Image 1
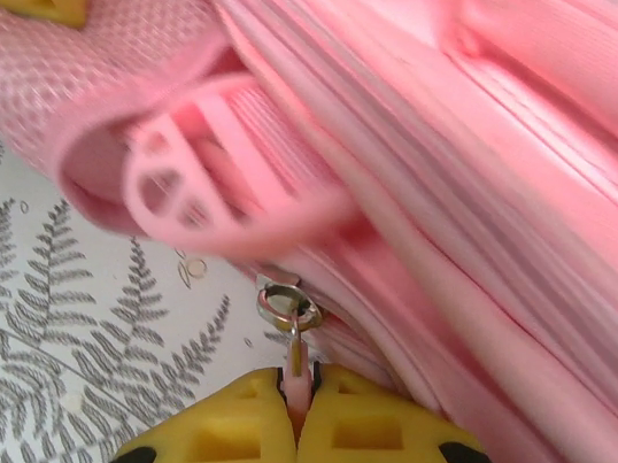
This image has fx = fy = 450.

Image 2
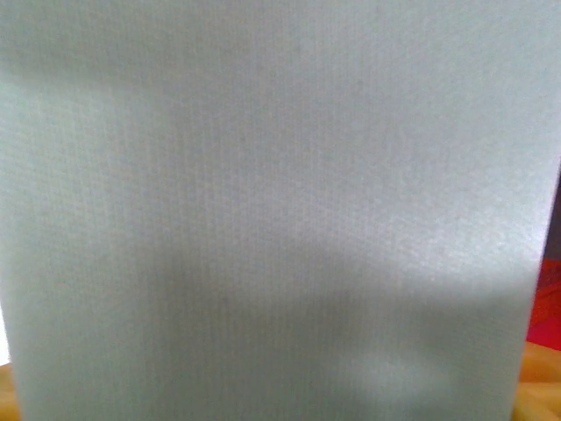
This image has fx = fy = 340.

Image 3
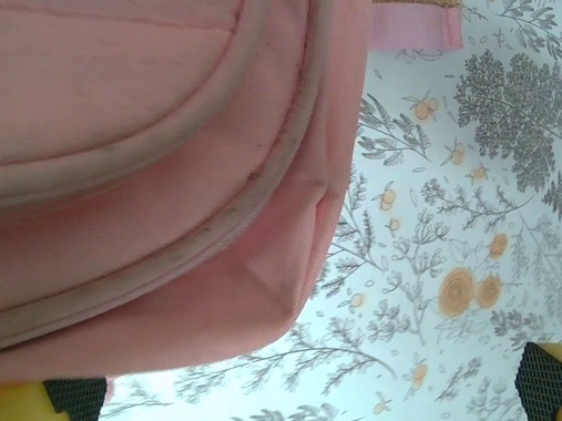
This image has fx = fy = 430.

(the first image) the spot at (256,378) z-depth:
0.09 m.
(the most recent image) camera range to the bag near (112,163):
0.10 m.
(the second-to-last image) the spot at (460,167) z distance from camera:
0.05 m.
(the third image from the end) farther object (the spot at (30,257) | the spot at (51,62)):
The spot at (30,257).
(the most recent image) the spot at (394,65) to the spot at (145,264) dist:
0.21 m.
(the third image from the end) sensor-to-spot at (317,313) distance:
0.09 m.
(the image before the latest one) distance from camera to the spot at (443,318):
0.05 m.
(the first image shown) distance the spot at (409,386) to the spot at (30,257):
0.14 m.
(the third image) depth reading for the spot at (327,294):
0.26 m.
